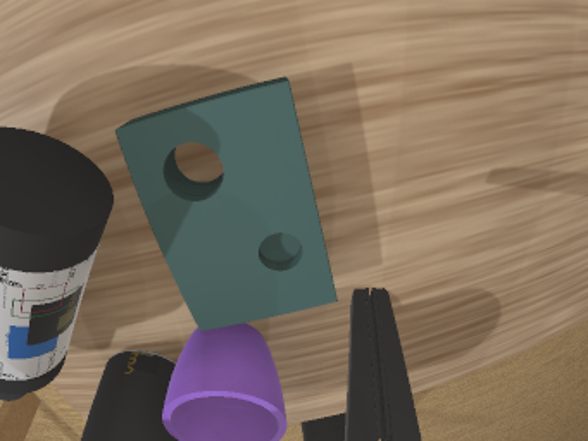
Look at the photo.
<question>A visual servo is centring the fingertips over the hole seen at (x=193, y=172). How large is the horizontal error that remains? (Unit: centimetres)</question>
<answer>6 centimetres</answer>
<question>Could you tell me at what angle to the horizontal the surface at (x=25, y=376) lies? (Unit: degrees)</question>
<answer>42°</answer>
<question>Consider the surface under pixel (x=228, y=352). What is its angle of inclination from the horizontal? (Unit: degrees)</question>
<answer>84°</answer>
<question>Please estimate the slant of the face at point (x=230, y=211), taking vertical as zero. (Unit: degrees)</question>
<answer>90°</answer>
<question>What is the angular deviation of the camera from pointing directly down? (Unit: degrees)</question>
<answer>27°</answer>
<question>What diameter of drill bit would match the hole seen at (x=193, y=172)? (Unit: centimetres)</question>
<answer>2 centimetres</answer>
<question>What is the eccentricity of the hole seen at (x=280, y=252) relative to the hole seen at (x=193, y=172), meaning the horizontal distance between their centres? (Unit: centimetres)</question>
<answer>4 centimetres</answer>
